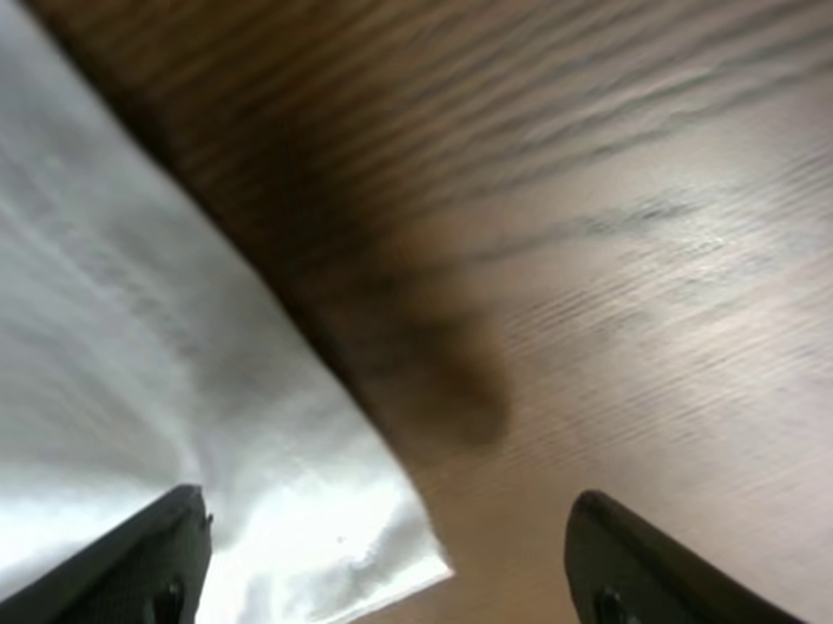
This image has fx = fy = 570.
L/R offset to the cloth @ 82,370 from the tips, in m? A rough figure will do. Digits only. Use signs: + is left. +0.05
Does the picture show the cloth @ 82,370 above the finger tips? yes
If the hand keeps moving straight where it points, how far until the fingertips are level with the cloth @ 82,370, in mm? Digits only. 8
